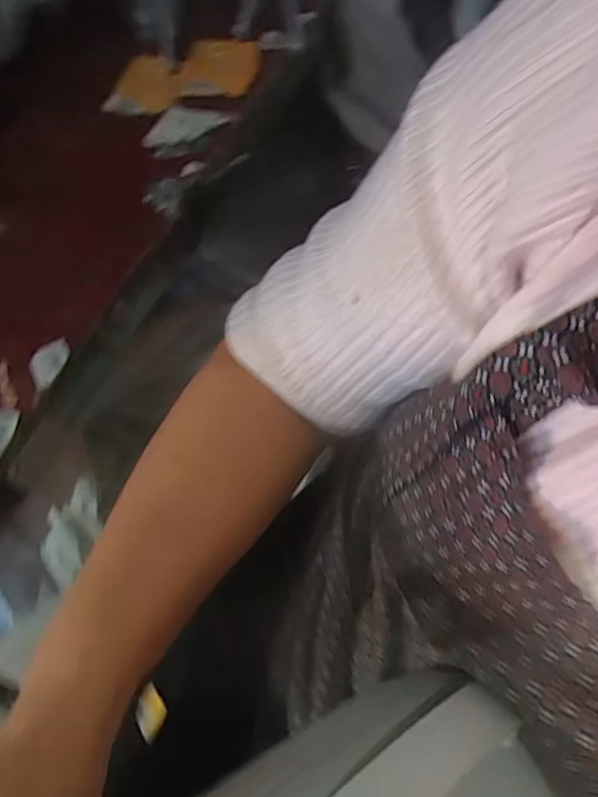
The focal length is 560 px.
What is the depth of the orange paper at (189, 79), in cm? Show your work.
Edge pixels: (105, 101), (259, 68)
Physical size ≈ 17.4 cm
Apparent size = √((259 - 105)² + (101 - 68)²) = 157 px
Distance from the camera = focal length · physical size / apparent size = 560 · 17.4 / 157 = 62.1 cm
